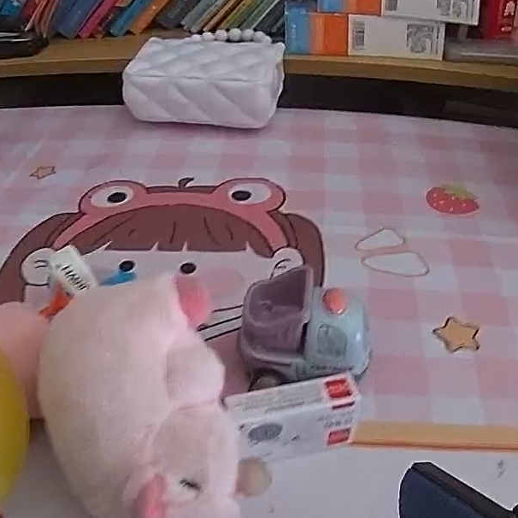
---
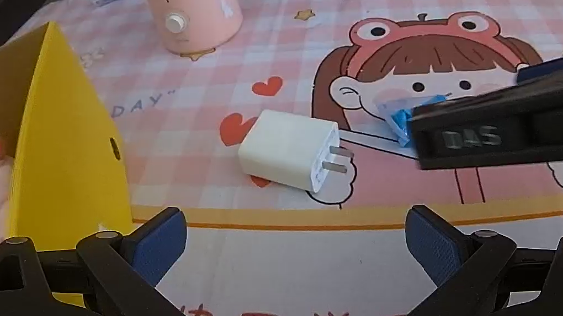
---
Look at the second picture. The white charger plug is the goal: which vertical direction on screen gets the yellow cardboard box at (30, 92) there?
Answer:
down
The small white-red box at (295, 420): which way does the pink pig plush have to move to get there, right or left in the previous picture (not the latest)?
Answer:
right
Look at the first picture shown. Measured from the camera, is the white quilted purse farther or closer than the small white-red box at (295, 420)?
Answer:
farther
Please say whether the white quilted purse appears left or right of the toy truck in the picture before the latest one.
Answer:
left
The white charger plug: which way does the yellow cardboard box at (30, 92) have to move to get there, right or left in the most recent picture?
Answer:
right
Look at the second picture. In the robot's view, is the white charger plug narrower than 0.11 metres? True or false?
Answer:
True
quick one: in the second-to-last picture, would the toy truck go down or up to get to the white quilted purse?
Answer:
up
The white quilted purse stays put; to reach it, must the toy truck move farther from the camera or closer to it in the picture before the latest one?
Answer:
farther
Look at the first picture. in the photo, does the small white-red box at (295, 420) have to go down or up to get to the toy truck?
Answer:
up
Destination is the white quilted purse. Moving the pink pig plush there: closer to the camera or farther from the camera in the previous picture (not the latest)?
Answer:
farther
